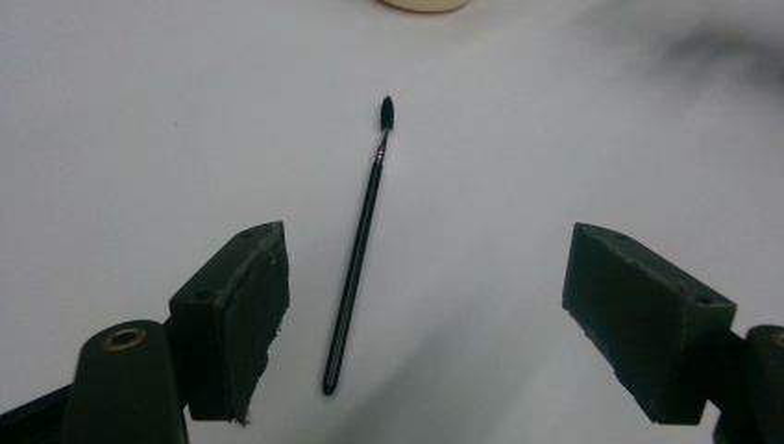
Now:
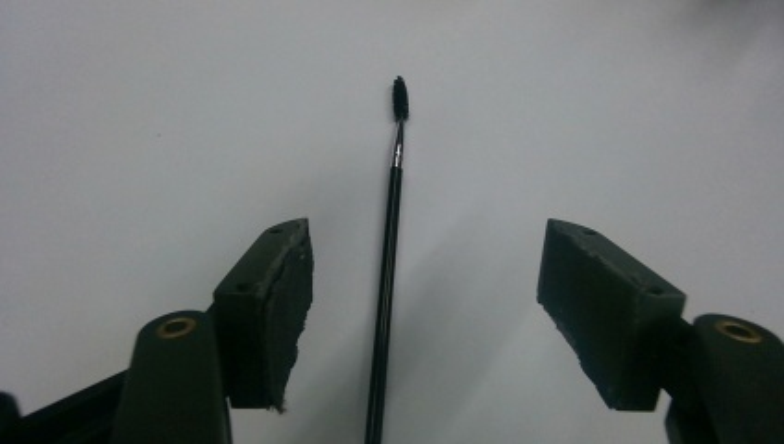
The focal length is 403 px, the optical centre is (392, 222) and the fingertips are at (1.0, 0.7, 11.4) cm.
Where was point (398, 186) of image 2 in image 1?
[377, 180]
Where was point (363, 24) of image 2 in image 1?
[363, 57]
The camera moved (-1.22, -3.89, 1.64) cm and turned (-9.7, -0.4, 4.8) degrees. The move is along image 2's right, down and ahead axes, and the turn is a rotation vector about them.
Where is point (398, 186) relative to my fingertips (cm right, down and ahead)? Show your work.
In image 1: (377, 180)
Lens distortion: small
Without the rotation = (377, 180) rotated by (9.7, 0.4, -4.8) degrees = (373, 111)
Parallax in y = 111 − 186 = -75 px
Pixels from centre = 111 − 222 = -111 px
Depth = (focal length × move down − pixels from centre × move ahead) ÷ parallax = (403 × (-3.89) − (-111) × 1.64) ÷ (-75) = (-1567.67 − (-182.04)) ÷ (-75) = -1385.63 ÷ (-75) = 18.5 cm
Right of the camera = (x − centre x) × depth ÷ focal length = (398 − 392) × 18.5 ÷ 403 = 0.3 cm
Down from the camera = (y − centre y) × depth ÷ focal length = (186 − 222) × 18.5 ÷ 403 = -1.7 cm
From the fingertips = (right, down, depth) − fingertips = (0.3, -1.7, 18.5) − (1.0, 0.7, 11.4) = (-0.7, -2.4, 7.1) cm
Between the fingers? no
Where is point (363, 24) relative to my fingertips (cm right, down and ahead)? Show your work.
In image 1: (363, 57)
Lens distortion: small
Without the rotation = (363, 57) rotated by (9.7, 0.4, -4.8) degrees = (345, -26)
Parallax in y = -26 − 24 = -50 px
Pixels from centre = -26 − 222 = -248 px
Depth = (focal length × move down − pixels from centre × move ahead) ÷ parallax = (403 × (-3.89) − (-248) × 1.64) ÷ (-50) = (-1567.67 − (-406.72)) ÷ (-50) = -1160.95 ÷ (-50) = 23.2 cm
Right of the camera = (x − centre x) × depth ÷ focal length = (363 − 392) × 23.2 ÷ 403 = -1.7 cm
Down from the camera = (y − centre y) × depth ÷ focal length = (24 − 222) × 23.2 ÷ 403 = -11.4 cm
From the fingertips = (right, down, depth) − fingertips = (-1.7, -11.4, 23.2) − (1.0, 0.7, 11.4) = (-2.7, -12.1, 11.8) cm
Between the fingers? no
